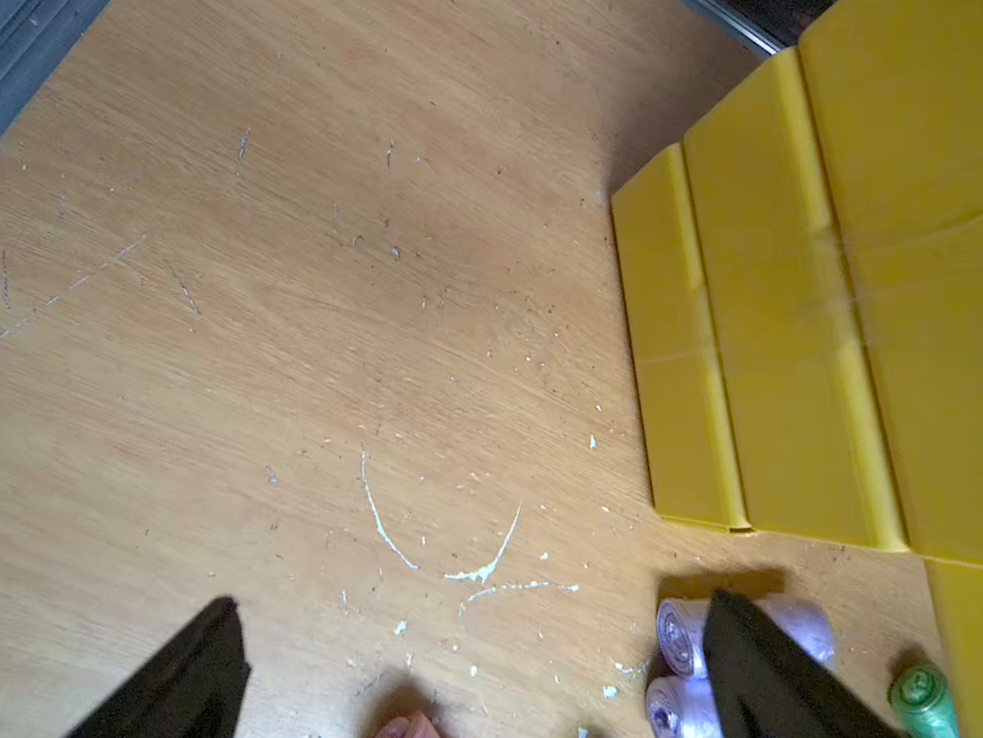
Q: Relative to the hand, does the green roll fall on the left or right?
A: Right.
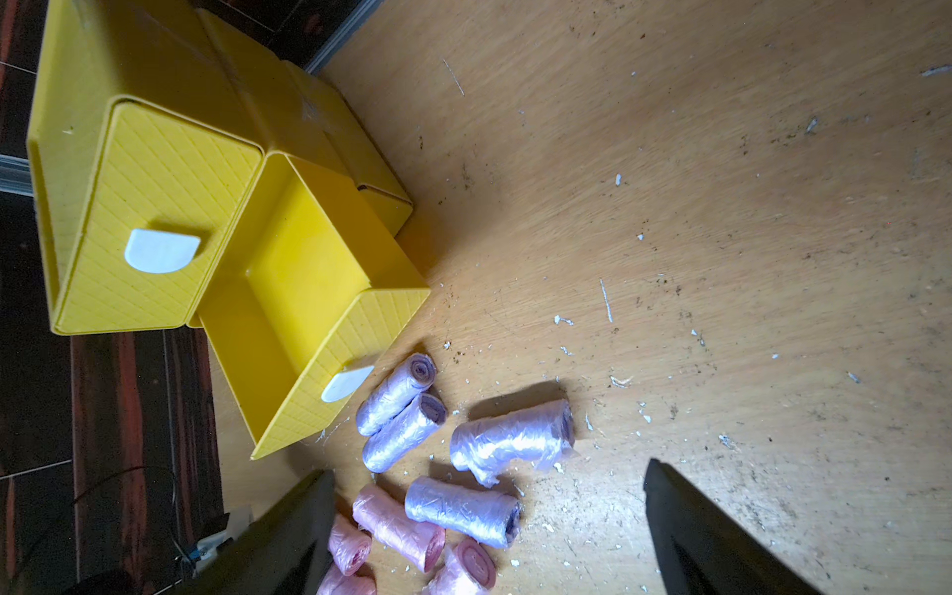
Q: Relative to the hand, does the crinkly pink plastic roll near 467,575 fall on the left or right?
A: Left.
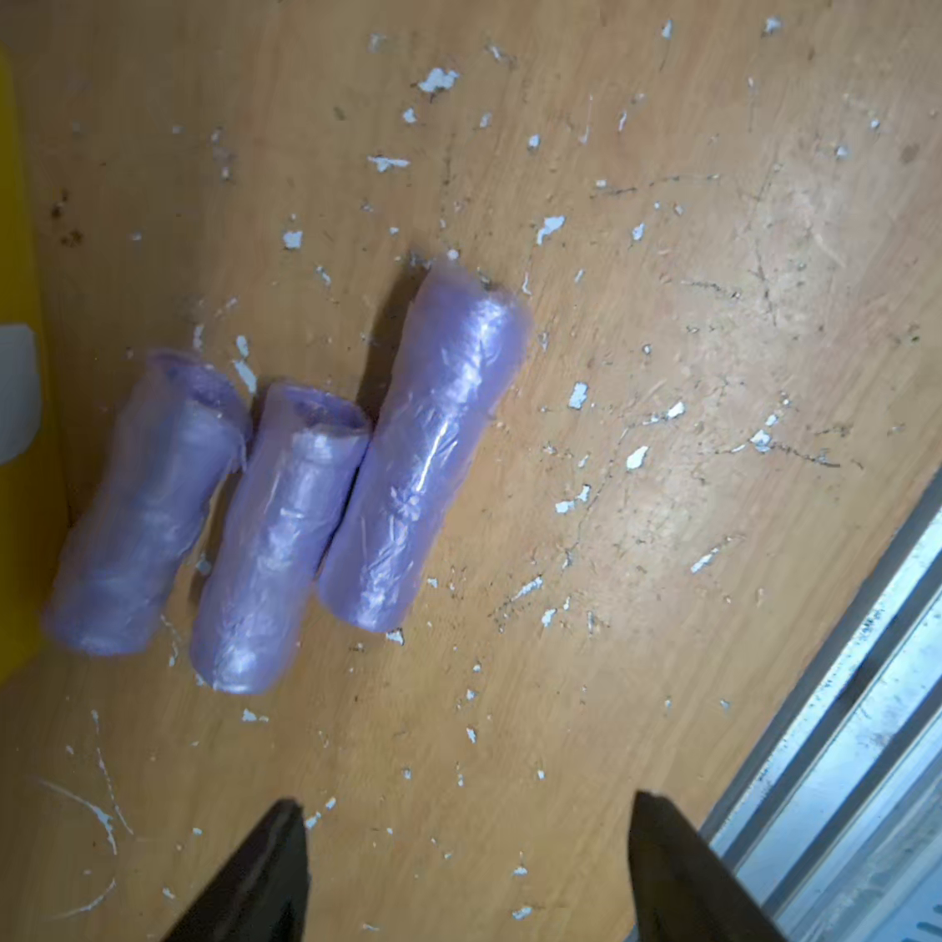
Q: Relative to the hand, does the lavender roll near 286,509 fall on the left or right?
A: Left.
